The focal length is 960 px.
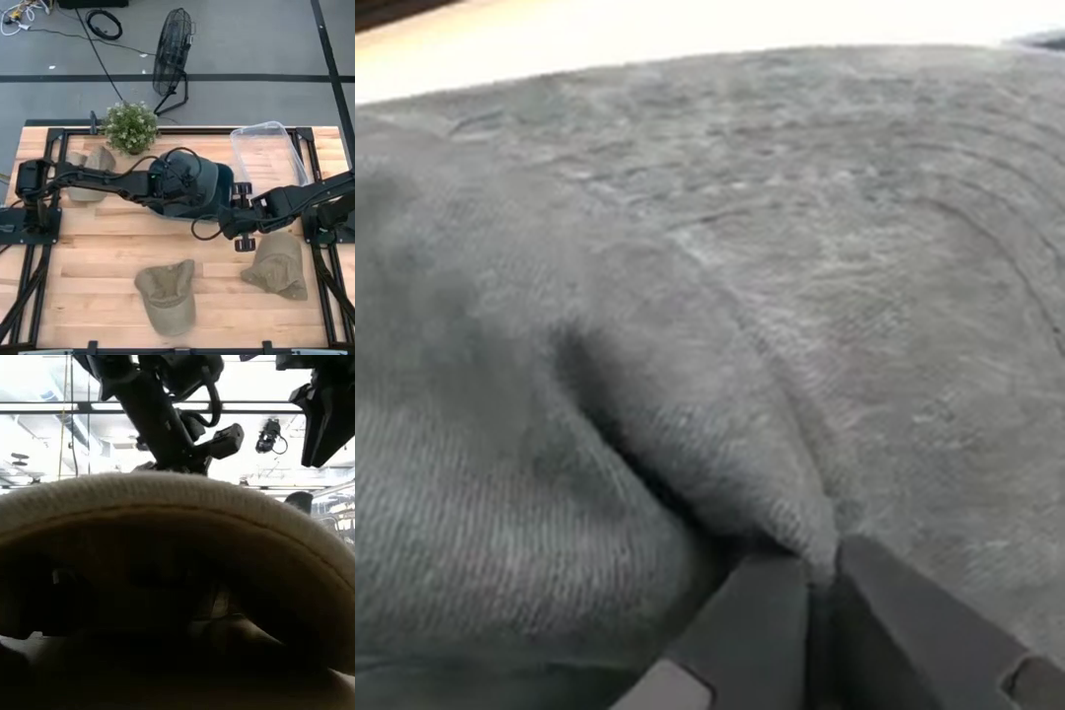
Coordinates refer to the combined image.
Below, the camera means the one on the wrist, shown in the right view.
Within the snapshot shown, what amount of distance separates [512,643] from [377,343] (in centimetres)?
3.5

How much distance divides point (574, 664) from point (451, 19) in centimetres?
23.9

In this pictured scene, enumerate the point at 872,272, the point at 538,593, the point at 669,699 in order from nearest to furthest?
the point at 669,699 < the point at 538,593 < the point at 872,272

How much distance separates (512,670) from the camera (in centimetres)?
10.2

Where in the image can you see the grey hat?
(669,355)

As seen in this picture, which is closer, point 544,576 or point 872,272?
point 544,576

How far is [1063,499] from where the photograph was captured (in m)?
0.115

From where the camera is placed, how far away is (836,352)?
0.110 metres

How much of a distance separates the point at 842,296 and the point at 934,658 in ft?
0.166

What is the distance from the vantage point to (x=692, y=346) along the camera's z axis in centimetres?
10.2

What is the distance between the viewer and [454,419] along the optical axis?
0.331ft

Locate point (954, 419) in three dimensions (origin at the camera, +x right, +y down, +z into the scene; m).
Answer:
(0.029, 0.008, 0.112)

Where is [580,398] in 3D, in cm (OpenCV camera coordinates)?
(-1.3, 0.5, 10.0)

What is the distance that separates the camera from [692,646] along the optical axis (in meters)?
0.076

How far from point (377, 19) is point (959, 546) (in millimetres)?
251

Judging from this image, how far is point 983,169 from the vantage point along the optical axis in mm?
128

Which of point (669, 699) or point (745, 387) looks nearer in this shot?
point (669, 699)

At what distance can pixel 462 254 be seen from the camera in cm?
10.3
